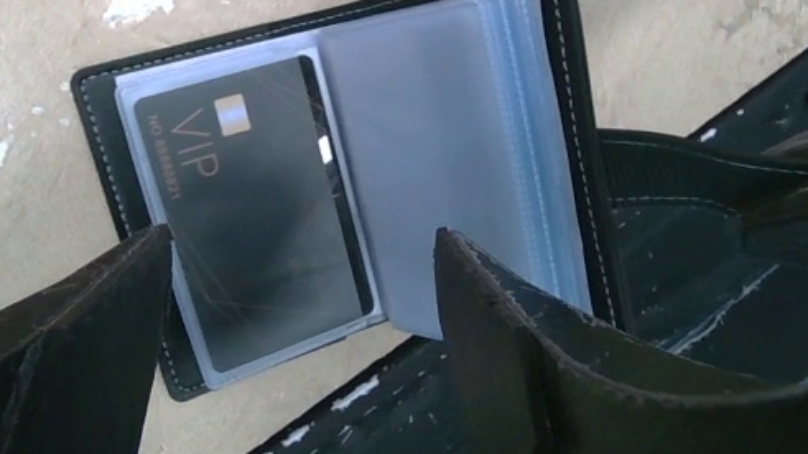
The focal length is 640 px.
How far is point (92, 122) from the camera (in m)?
0.175
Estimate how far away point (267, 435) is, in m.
0.208
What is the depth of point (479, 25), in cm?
14.9
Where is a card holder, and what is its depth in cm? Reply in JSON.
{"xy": [451, 81], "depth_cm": 15.6}
